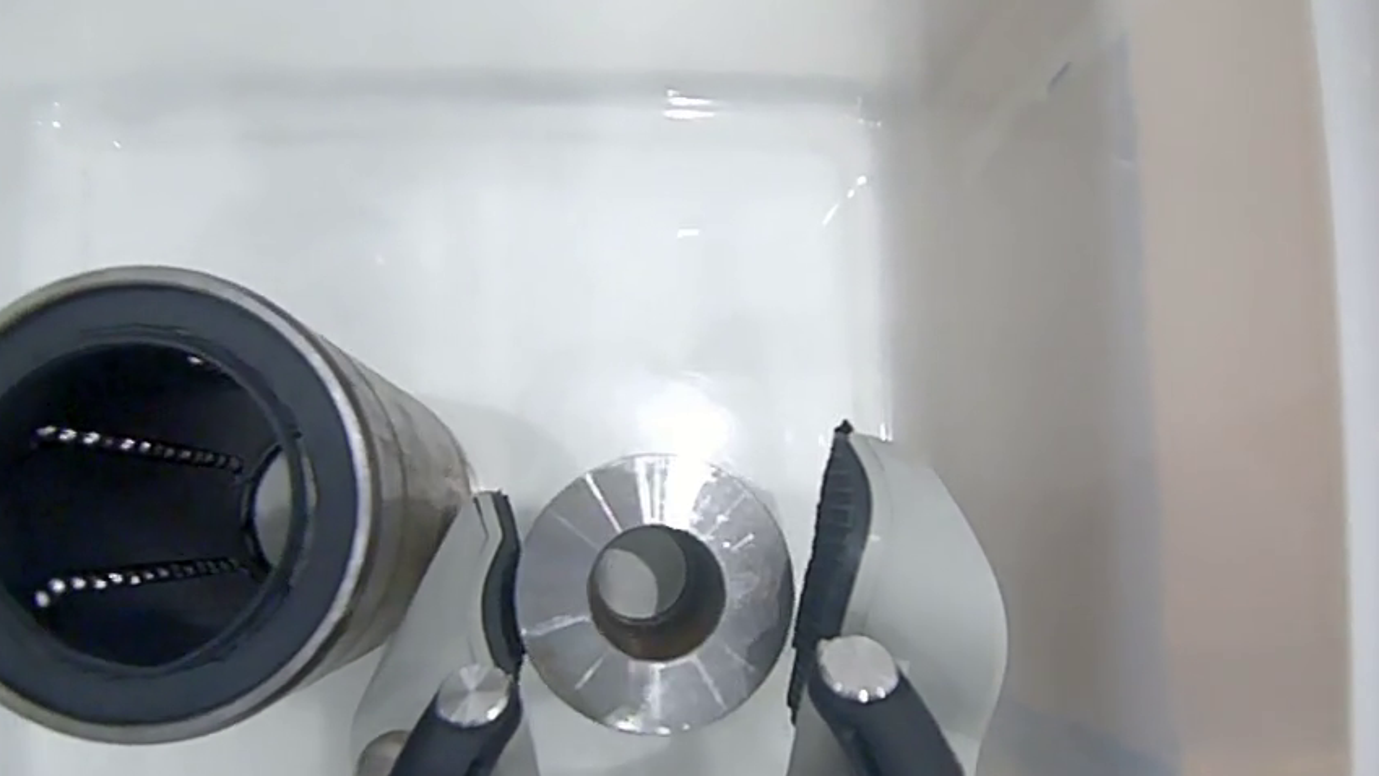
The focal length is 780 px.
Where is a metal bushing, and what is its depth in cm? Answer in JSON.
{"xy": [658, 668], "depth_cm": 10.2}
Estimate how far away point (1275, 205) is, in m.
0.075
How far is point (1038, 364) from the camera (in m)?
0.119
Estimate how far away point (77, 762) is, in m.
0.142
